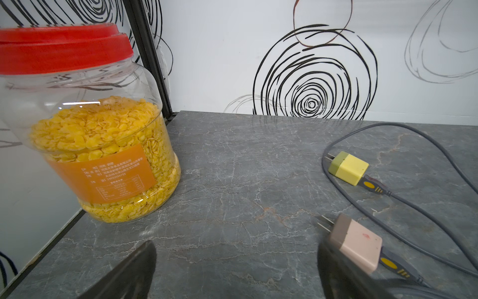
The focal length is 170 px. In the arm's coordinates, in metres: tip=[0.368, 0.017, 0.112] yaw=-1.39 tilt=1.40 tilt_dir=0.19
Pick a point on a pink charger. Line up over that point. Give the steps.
Pink charger: at (355, 242)
Going straight down, the gripper lands: below the image
Offset right in the image ≈ 0.124 m
Offset up in the image ≈ 0.043 m
Image right, in the arm's axes = (cos(yaw), sin(yaw)) = (cos(-1.39), sin(-1.39)) = (0.180, -0.984)
Image up, in the arm's axes = (-sin(yaw), cos(yaw)) = (0.984, 0.180)
Move = offset right · image right + offset up · image up = 0.124 · (0.180, -0.984) + 0.043 · (0.984, 0.180) = (0.065, -0.114) m
New position = tip + move = (0.368, 0.017) + (0.065, -0.114) = (0.433, -0.097) m
Distance to move = √(0.065² + (-0.114)²) = 0.131 m
Lined up before the move (within 0.02 m)? 0.131 ≥ 0.02, so no
